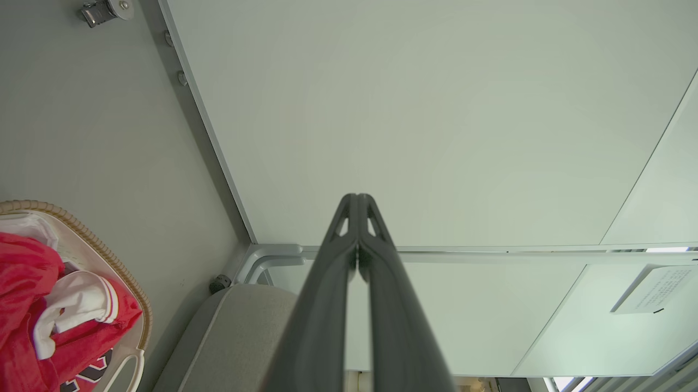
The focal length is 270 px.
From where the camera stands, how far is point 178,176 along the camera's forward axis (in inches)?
28.27

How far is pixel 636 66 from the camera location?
1.732ft

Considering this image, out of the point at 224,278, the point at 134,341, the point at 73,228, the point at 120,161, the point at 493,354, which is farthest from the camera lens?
the point at 493,354

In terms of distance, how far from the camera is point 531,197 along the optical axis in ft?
2.41

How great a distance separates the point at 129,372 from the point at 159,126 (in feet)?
1.81

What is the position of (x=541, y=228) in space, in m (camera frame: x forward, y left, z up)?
(0.790, -0.578, -0.065)

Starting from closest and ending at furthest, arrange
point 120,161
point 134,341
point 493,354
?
point 134,341
point 120,161
point 493,354

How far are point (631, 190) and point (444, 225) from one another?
0.51 metres

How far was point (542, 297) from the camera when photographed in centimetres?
92.3

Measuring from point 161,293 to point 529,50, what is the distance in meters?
1.00

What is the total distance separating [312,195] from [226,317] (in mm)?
416

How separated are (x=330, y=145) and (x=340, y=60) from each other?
21.0 cm

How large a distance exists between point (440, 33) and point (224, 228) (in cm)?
84.3

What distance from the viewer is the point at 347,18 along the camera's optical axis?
1.863 feet

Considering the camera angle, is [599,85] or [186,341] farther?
[186,341]

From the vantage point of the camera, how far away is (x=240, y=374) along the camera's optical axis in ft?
1.92

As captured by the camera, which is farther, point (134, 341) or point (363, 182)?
point (363, 182)

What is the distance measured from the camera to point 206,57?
2.032ft

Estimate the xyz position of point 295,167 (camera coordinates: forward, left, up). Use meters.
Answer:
(0.770, 0.157, 0.116)

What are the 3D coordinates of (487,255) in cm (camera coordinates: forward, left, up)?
(86.5, -44.9, -15.6)

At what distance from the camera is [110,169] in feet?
1.72

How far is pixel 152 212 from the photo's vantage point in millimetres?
626

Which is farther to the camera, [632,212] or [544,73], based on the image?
[632,212]
